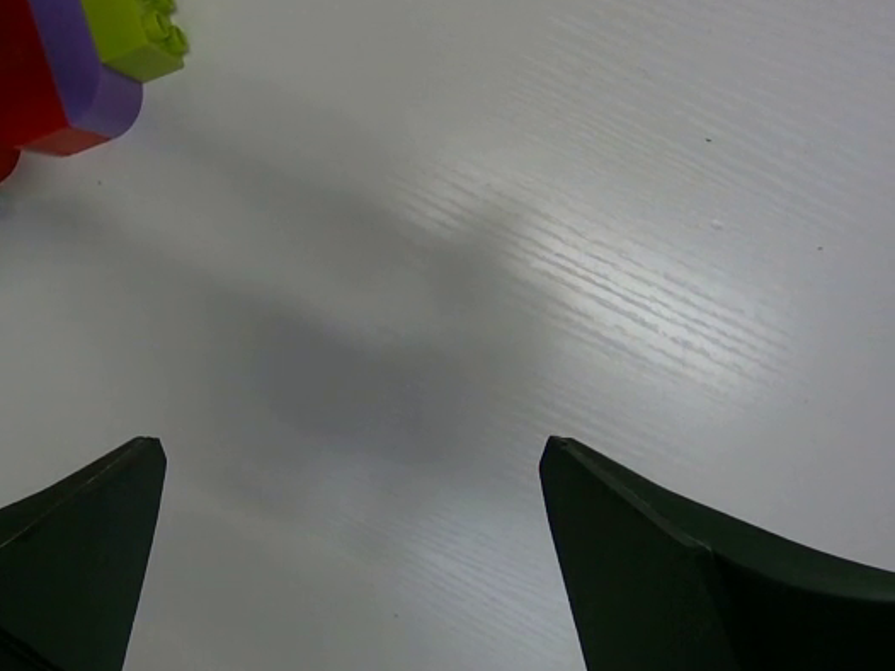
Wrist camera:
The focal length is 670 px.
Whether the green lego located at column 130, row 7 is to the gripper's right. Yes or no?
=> No.
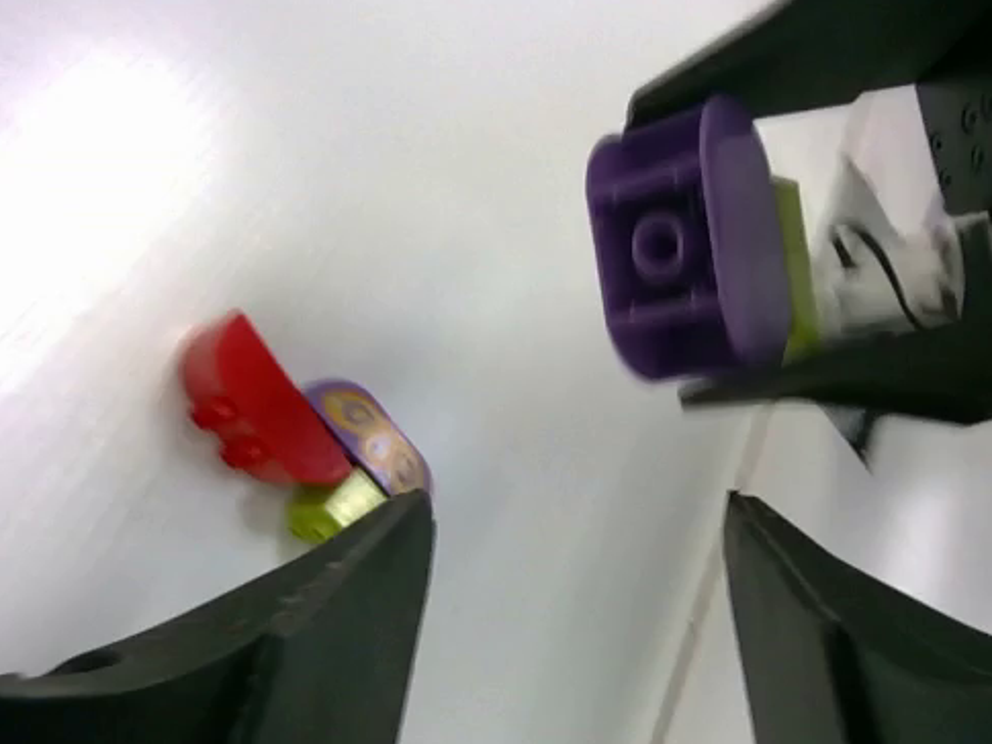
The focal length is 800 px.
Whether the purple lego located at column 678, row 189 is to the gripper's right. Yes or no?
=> Yes.
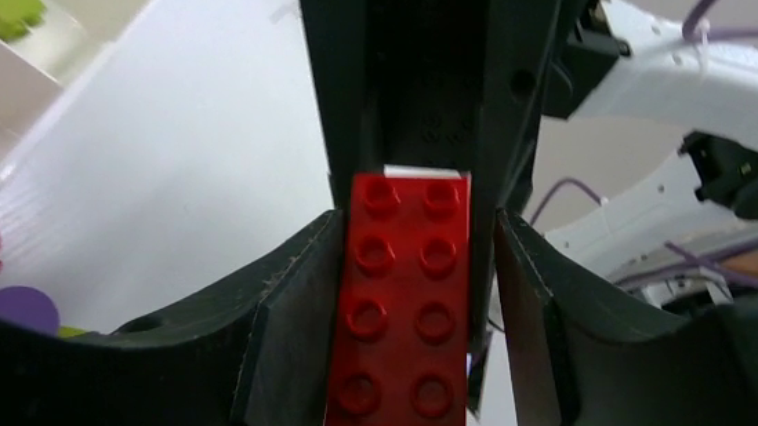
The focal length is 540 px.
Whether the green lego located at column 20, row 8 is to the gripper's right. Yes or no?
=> No.
